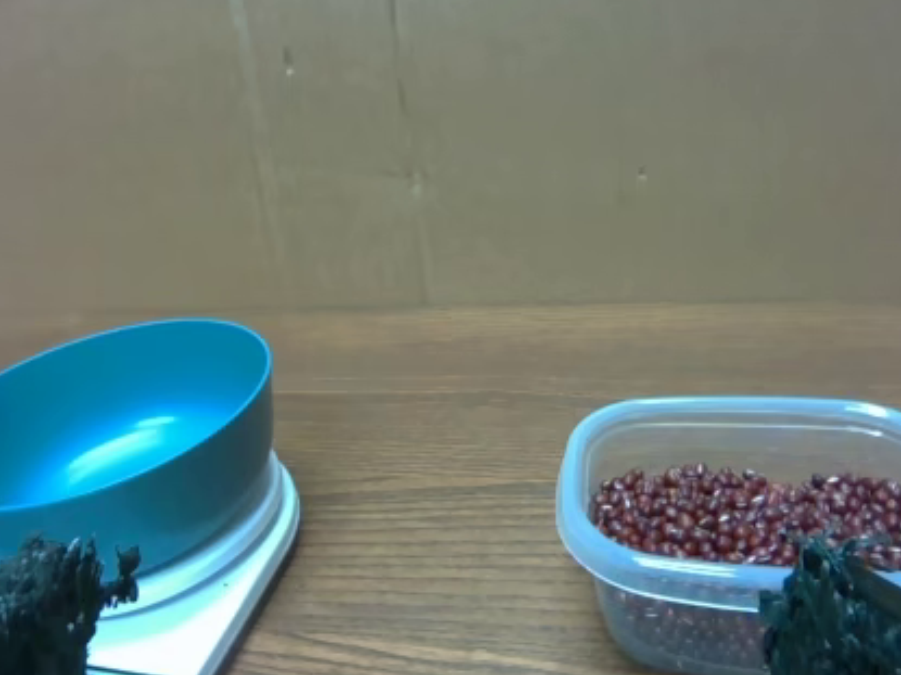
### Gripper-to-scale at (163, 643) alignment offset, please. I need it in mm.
123 mm to the left, 179 mm down

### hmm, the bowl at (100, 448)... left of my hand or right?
left

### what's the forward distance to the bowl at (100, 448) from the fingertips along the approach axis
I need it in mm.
approx. 267 mm

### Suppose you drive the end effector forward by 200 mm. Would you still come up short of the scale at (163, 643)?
no

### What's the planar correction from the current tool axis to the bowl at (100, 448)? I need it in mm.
202 mm to the left, 162 mm down

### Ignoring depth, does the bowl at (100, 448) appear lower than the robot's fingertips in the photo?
no

